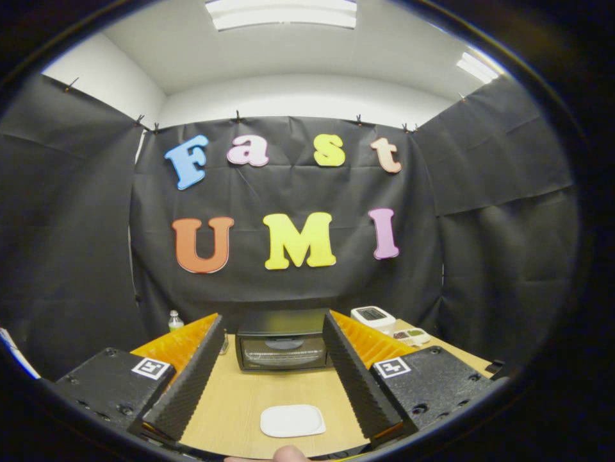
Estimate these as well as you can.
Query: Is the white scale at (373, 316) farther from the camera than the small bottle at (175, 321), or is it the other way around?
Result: The white scale
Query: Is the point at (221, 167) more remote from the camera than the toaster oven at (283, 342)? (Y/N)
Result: Y
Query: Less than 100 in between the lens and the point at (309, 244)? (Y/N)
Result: Y
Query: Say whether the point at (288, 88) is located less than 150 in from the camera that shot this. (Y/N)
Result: Y
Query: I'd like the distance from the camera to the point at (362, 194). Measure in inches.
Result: 44.8 in
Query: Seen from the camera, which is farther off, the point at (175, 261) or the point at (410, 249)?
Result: The point at (410, 249)
